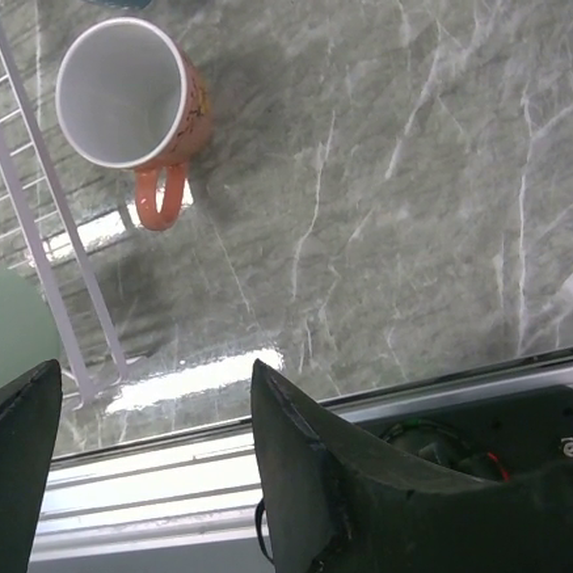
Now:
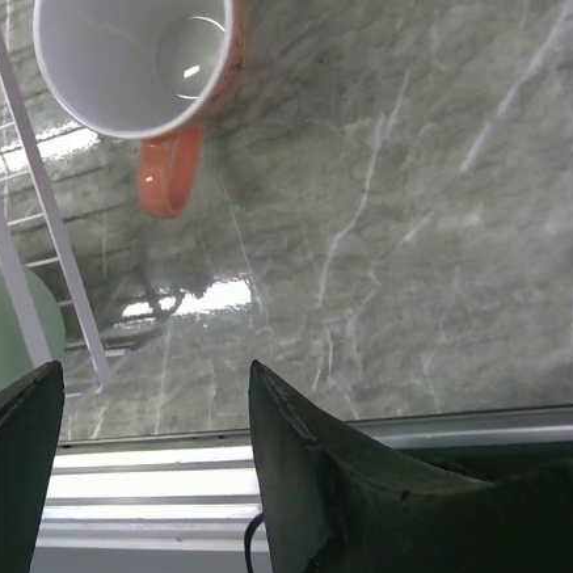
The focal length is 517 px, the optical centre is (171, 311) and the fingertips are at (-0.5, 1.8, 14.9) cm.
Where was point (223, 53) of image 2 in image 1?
[182, 100]
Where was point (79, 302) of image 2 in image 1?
[104, 320]
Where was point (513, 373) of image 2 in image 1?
[460, 337]
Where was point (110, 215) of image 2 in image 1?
[123, 246]
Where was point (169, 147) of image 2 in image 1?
[158, 177]
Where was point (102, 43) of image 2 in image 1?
[110, 112]
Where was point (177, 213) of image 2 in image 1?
[169, 225]
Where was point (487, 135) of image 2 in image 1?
[400, 149]
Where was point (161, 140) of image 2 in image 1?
[150, 169]
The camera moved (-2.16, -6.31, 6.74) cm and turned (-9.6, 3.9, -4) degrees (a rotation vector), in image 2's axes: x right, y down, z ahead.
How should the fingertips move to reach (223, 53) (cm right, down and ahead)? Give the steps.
In image 1: (182, 100)
Lens distortion: small
Without the rotation = (182, 100) rotated by (9.6, -3.9, 4) degrees = (165, -9)
Shift in y = -9 - 53 = -62 px
Pixels from centre = -9 - 311 = -320 px
Depth = (focal length × move down - pixels from centre × move ahead) / shift = (517 × (-6.31) - (-320) × 6.74) / (-62) = (-3262.27 - (-2156.8)) / (-62) = -1105.47 / (-62) = 17.8 cm
Right of the camera = (x - centre x) × depth / focal length = (223 - 171) × 17.8 / 517 = 1.8 cm
Down from the camera = (y - centre y) × depth / focal length = (53 - 311) × 17.8 / 517 = -8.9 cm
Offset = (right, down, depth) - fingertips = (1.8, -8.9, 17.8) - (-0.5, 1.8, 14.9) = (2.3, -10.7, 2.9) cm
Is that point where the fingertips would close? no
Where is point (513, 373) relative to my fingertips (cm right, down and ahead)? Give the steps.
In image 1: (460, 337)
Lens distortion: small
Without the rotation = (460, 337) rotated by (9.6, -3.9, 4) degrees = (417, 269)
Shift in y = 269 - 373 = -104 px
Pixels from centre = 269 - 311 = -42 px
Depth = (focal length × move down - pixels from centre × move ahead) / shift = (517 × (-6.31) - (-42) × 6.74) / (-104) = (-3262.27 - (-283.08)) / (-104) = -2979.19 / (-104) = 28.6 cm
Right of the camera ≈ 19.1 cm
Down from the camera ≈ 3.4 cm
Offset = (right, down, depth) - fingertips = (19.1, 3.4, 28.6) - (-0.5, 1.8, 14.9) = (19.6, 1.6, 13.7) cm
Is that point where the fingertips would close? no
